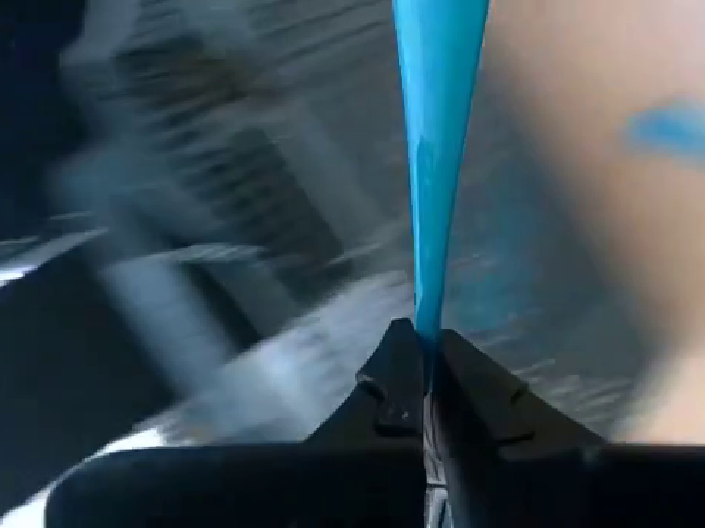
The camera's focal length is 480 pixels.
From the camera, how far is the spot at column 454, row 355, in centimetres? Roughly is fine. 9
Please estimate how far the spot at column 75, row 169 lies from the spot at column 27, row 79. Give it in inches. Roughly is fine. 2
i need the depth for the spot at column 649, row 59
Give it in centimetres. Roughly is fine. 19
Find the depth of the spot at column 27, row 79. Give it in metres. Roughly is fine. 0.23
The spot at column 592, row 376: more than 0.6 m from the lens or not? No.
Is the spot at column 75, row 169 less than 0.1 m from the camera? No.
